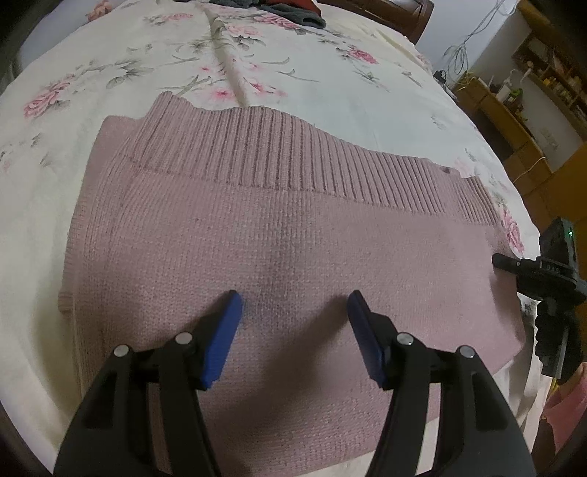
[request] Can you see the pink knit sweater? Write 1 for yes and 0 for no.
[reply] 1
[request] Point to a floral bedsheet, then give the depth in cm.
[reply] x=293, y=84, 26.3 cm
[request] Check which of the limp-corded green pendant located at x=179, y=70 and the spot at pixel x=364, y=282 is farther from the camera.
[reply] No limp-corded green pendant in view, so I can't say.
